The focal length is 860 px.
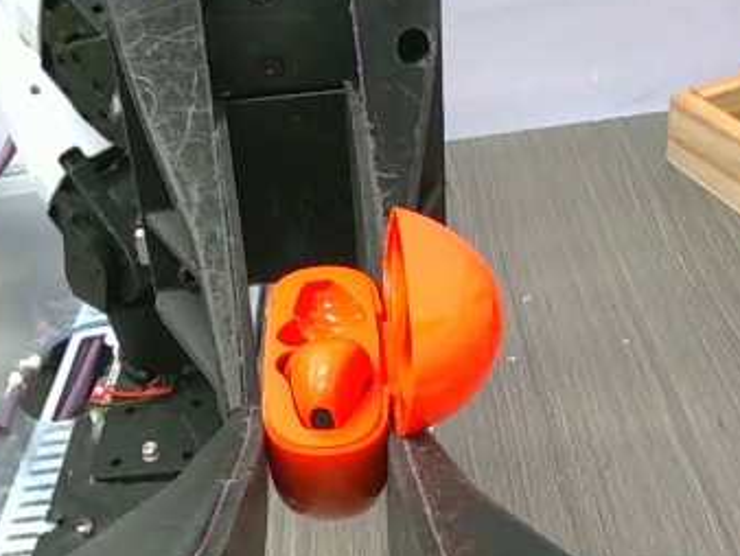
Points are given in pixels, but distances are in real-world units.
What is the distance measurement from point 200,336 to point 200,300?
0.013 m

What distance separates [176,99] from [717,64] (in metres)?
0.652

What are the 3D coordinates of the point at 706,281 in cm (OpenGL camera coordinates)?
(20.3, -0.3, -52.6)

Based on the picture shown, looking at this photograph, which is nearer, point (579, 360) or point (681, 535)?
point (681, 535)

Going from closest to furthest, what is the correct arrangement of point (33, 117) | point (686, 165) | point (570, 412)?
point (33, 117)
point (570, 412)
point (686, 165)

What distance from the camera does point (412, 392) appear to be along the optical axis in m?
0.129

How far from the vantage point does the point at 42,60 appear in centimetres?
35.1

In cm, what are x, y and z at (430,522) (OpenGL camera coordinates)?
(0.7, -2.7, -9.3)

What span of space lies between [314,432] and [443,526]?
0.043m

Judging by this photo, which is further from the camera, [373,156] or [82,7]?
[82,7]

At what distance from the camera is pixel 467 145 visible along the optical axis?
70.6 cm

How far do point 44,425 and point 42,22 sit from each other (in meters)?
0.255

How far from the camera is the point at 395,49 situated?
187 millimetres

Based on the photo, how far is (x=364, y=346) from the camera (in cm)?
14.2

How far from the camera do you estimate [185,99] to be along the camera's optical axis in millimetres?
179

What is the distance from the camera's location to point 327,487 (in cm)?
13.3

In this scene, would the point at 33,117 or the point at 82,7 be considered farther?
the point at 33,117

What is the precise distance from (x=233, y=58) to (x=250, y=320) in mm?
71

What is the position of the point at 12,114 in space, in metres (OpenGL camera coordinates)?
(-0.177, 0.080, -0.424)

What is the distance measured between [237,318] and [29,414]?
0.398 meters

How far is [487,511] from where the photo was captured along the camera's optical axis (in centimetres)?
9.7

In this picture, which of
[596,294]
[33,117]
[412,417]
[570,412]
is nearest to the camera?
[412,417]

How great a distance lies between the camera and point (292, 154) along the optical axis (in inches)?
8.45
